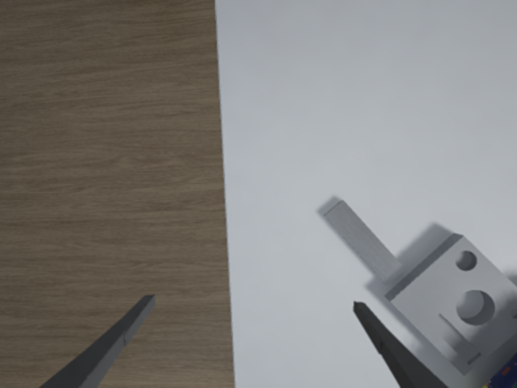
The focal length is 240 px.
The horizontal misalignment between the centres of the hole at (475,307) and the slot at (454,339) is 4.0 cm.
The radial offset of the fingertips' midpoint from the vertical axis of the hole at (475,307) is 23.5 cm.
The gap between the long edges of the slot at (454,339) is 1.7 cm.
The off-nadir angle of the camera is 5°.
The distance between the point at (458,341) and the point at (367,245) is 14.1 cm.
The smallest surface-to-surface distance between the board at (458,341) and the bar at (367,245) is 0.9 cm.
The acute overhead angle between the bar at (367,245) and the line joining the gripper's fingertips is 46°.
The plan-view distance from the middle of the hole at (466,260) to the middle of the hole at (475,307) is 5.1 cm.
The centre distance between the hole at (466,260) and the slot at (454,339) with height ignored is 8.6 cm.
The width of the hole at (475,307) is 3.9 cm.
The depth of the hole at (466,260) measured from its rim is 0.7 cm.
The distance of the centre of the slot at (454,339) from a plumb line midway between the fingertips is 23.2 cm.
